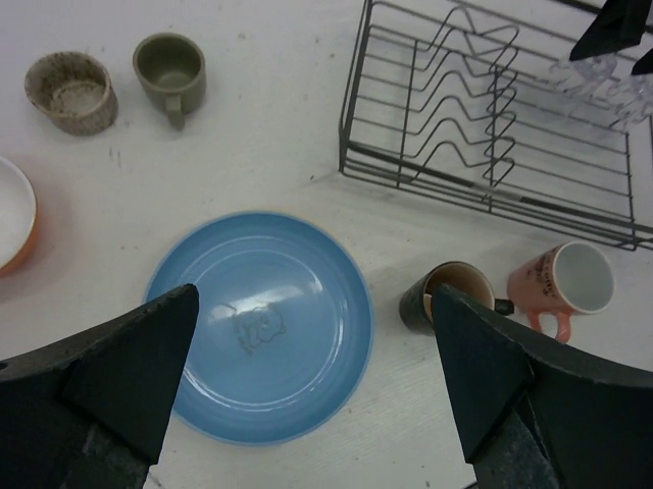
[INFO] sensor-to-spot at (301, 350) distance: 36.4 cm.
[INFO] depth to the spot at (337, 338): 37.4 cm.
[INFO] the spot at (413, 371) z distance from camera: 39.9 cm.
